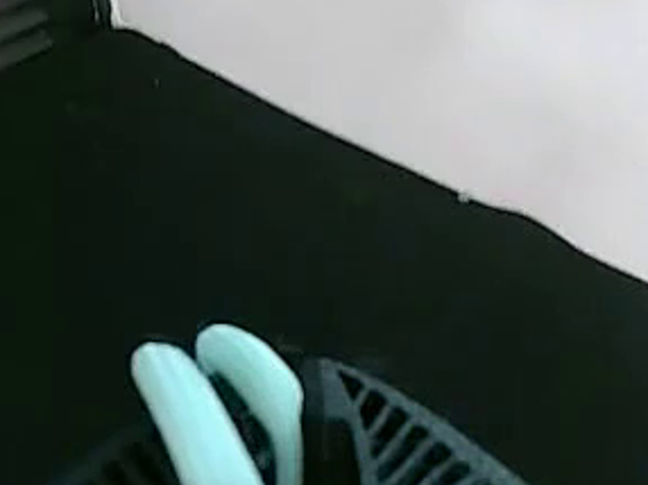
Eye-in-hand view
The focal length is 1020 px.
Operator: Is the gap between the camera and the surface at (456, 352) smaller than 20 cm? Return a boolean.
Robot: false
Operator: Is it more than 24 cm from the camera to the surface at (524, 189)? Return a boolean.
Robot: true
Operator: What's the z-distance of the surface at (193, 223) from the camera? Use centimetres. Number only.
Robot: 61.0
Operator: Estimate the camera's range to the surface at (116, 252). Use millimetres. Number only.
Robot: 592
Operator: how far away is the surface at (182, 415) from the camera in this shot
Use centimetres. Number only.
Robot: 11.1
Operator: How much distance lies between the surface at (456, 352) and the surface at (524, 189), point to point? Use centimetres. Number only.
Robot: 10.0
